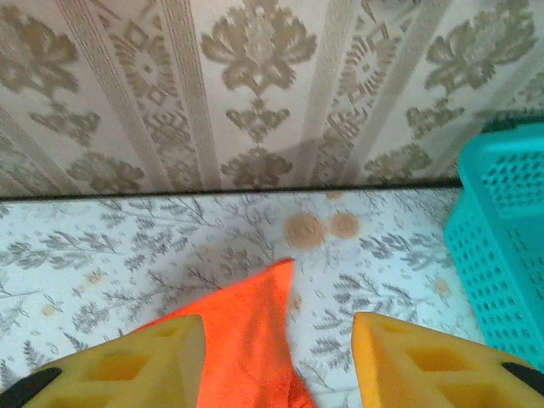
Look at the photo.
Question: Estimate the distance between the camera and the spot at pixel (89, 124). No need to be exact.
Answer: 25 cm

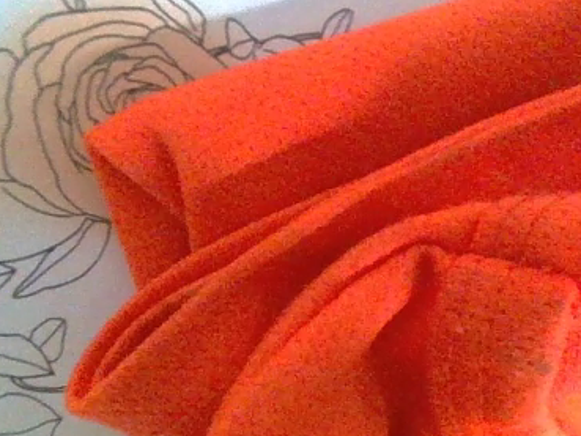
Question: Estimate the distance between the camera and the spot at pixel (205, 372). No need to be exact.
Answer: 7 cm

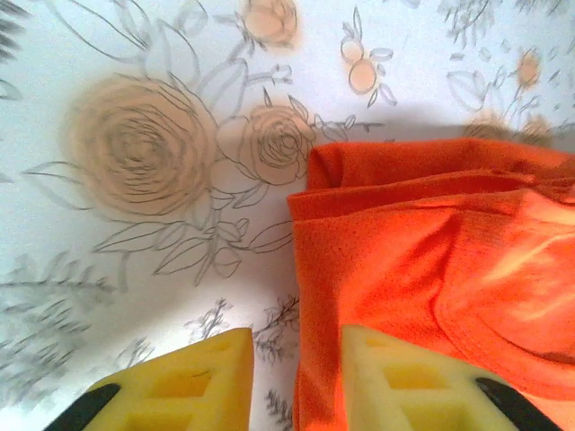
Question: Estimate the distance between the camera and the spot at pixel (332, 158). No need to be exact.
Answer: 12 cm

